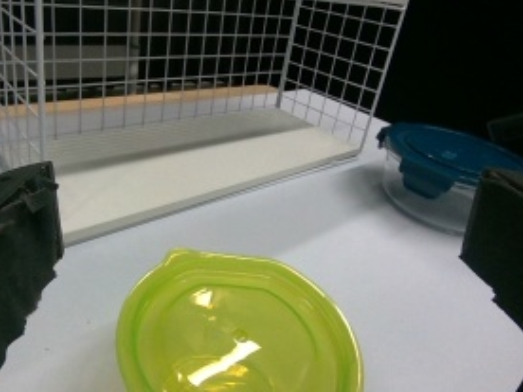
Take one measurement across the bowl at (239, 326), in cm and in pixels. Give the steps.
Real span: about 10.3 cm
Edges: (118, 320), (345, 320)
Span in the image = 345 - 118 = 227 px
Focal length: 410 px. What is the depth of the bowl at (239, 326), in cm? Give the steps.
Depth = focal length * real span / span in the image = 410 * 10.3 / 227 = 18.6 cm
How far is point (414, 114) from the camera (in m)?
1.284
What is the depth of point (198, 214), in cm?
35.6
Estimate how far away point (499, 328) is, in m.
0.288
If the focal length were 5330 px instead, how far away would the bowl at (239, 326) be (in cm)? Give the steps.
Depth = focal length * real span / span in the image = 5330 * 10.3 / 227 = 241.8 cm
